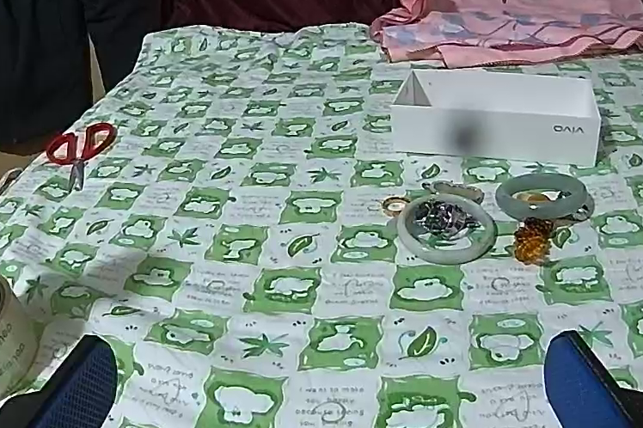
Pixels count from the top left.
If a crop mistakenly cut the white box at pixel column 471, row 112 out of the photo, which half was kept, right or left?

left

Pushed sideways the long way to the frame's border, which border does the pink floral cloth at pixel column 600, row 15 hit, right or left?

left

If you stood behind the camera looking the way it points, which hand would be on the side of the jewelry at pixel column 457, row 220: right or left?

right

